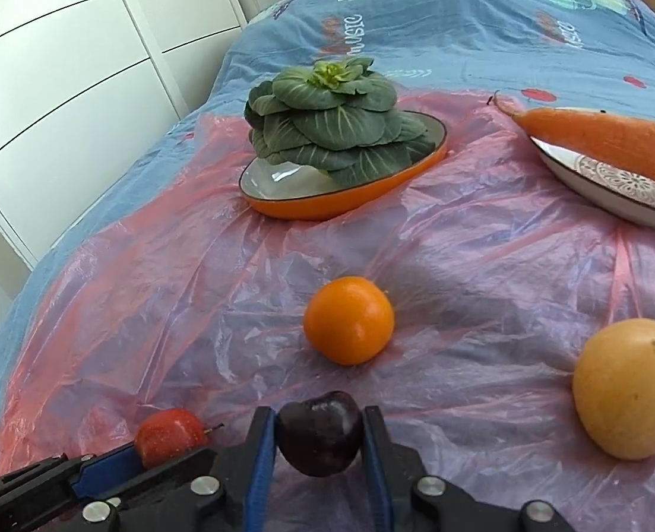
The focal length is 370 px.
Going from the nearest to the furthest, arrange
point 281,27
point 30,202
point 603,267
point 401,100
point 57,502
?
point 57,502 → point 603,267 → point 401,100 → point 30,202 → point 281,27

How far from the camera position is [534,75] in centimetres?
39.5

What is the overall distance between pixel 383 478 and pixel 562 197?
0.20 meters

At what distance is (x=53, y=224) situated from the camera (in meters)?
0.73

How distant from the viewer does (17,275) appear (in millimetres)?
691

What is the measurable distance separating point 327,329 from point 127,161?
1.05 meters

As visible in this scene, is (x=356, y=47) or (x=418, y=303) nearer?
(x=418, y=303)

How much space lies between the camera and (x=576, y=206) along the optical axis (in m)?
0.18

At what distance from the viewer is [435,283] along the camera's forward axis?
0.16m

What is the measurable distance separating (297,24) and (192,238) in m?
0.87

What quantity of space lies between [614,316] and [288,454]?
14.3 centimetres

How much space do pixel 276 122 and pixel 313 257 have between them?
0.385ft

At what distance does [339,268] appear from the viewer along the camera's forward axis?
0.19 m

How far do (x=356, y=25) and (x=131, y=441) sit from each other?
3.125ft

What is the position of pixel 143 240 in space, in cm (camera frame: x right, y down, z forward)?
(-15.8, -2.6, 28.8)

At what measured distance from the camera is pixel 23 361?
0.21 meters

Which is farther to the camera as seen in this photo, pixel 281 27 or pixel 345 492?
pixel 281 27

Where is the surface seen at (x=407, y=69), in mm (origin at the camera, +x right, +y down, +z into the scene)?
(127, -319, 515)

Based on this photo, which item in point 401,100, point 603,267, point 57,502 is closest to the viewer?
point 57,502

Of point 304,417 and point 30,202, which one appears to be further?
point 30,202

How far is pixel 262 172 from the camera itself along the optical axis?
11.87 inches

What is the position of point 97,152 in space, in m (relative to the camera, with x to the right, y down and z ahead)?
(-0.631, -0.344, 0.841)

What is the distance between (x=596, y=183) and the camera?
170 mm
